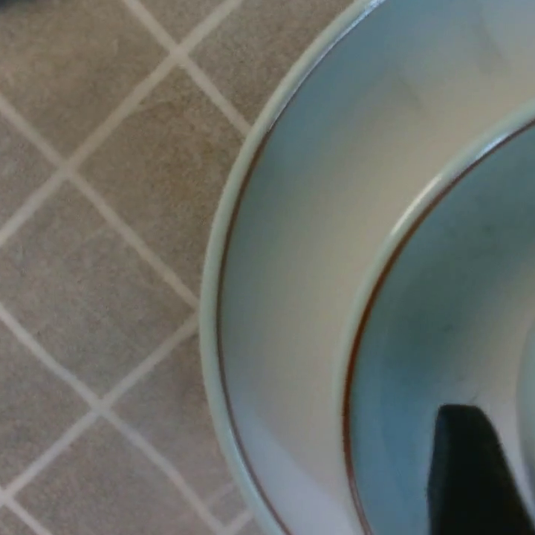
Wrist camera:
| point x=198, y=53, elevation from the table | 0 millimeters. |
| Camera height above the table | 167 millimeters. |
